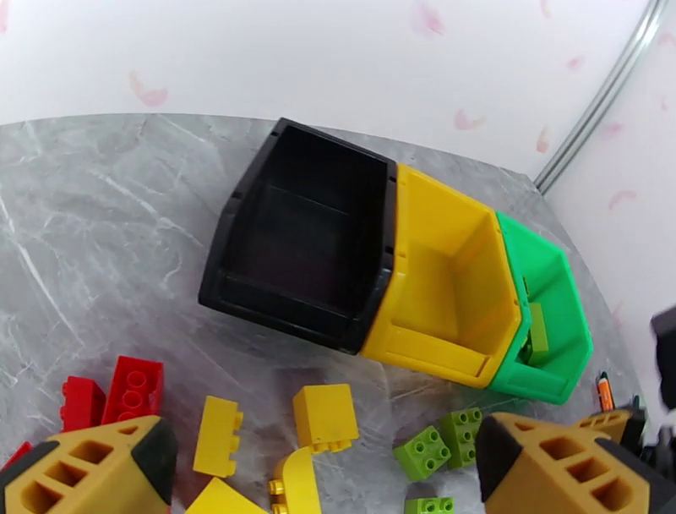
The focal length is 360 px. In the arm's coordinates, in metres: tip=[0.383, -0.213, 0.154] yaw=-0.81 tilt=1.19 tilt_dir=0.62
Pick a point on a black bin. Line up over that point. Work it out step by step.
Black bin: at (286, 307)
Where the gripper would land: (254, 475)
Error right in the picture ≈ 0.007 m
Error up in the picture ≈ 0.111 m
Picture right, in the arm's axes = (cos(yaw), sin(yaw)) = (cos(-0.81), sin(-0.81)) = (0.689, -0.724)
Picture up, in the arm's axes = (-sin(yaw), cos(yaw)) = (0.724, 0.689)
Move = error right * picture right + error up * picture up = 0.007 * (0.689, -0.724) + 0.111 * (0.724, 0.689) = (0.085, 0.071) m
Target = tip + move = (0.383, -0.213) + (0.085, 0.071) = (0.468, -0.142) m
Distance to move = sqrt(0.085^2 + 0.071^2) = 0.111 m
Lined up before moving (within 0.02 m)? 0.111 >= 0.02, so no
